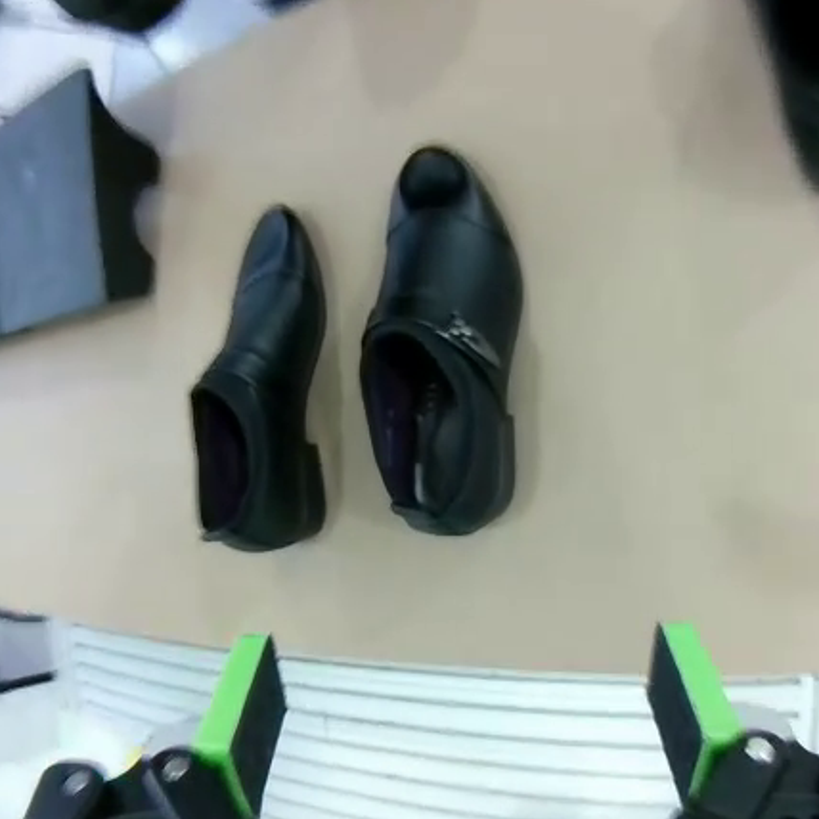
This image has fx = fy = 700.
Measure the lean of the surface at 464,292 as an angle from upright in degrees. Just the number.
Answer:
35
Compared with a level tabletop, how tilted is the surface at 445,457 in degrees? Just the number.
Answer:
38
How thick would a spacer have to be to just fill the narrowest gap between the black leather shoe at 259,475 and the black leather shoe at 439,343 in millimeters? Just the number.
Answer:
80
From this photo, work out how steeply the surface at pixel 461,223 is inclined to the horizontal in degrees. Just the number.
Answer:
34
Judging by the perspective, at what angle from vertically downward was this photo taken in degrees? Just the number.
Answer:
28
